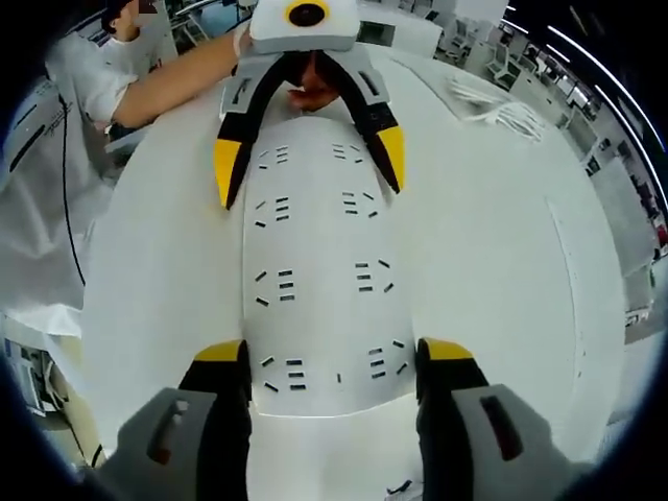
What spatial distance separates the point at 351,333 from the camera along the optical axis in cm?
9.9

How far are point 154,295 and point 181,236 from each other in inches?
2.05

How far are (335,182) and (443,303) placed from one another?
11.1cm

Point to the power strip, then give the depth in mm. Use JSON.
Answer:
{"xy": [318, 282], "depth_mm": 107}

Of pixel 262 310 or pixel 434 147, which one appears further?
pixel 434 147

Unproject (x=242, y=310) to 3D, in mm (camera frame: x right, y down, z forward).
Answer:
(-58, 40, 129)

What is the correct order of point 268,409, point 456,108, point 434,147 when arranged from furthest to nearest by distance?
point 456,108 > point 434,147 > point 268,409

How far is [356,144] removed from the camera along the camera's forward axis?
0.154 meters

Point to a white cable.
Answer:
(496, 104)

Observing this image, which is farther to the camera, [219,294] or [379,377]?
[219,294]

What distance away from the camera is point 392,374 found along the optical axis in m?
0.094

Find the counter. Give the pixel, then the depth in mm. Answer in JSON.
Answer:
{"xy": [501, 271], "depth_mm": 151}

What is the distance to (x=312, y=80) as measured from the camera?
154 millimetres

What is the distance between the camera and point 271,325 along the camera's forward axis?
3.98 inches

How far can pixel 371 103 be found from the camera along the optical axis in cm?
13.5

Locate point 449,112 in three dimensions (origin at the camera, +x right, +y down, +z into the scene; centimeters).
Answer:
(16.5, -19.3, 23.7)

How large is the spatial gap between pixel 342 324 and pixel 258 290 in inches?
1.85

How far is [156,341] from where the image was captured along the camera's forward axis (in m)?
0.111

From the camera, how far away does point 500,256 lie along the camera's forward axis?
15.7 centimetres

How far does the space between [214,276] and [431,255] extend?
0.511 ft
